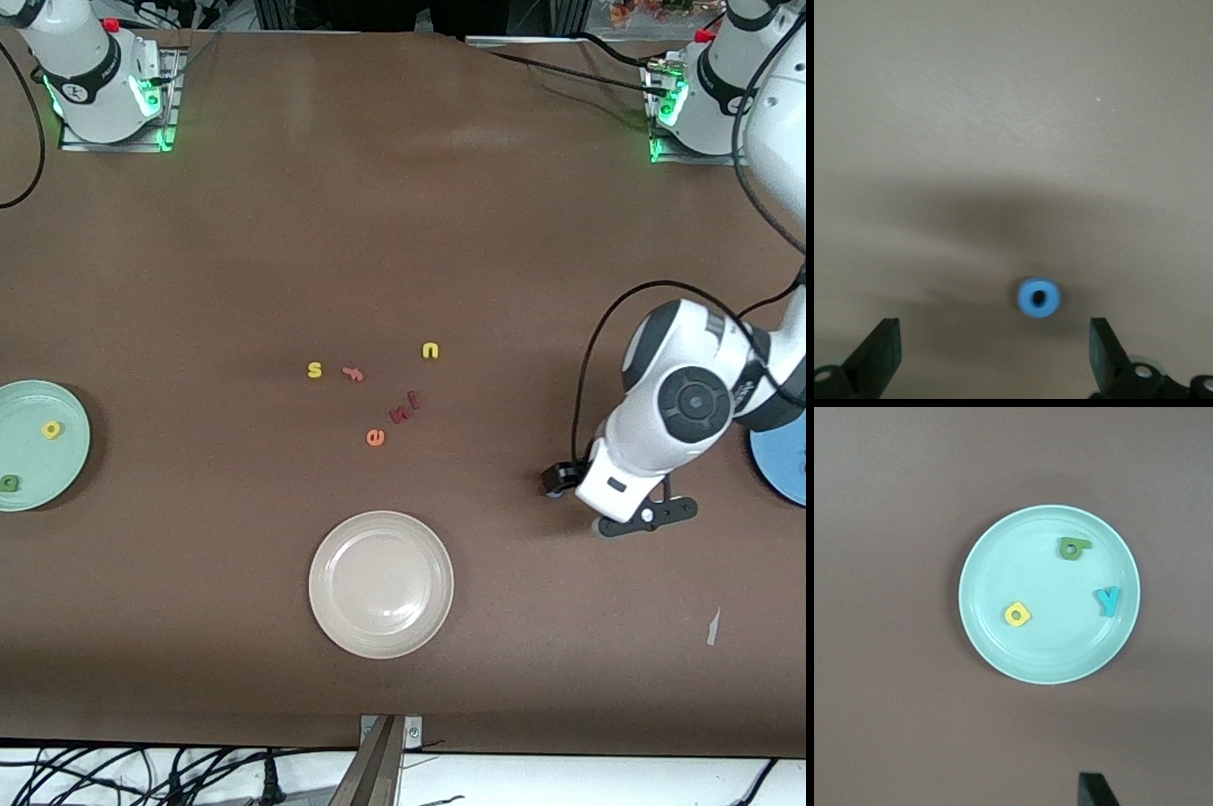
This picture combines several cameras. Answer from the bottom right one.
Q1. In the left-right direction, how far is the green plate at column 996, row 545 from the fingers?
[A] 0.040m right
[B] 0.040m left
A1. A

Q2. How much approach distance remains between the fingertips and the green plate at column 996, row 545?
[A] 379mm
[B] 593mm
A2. A

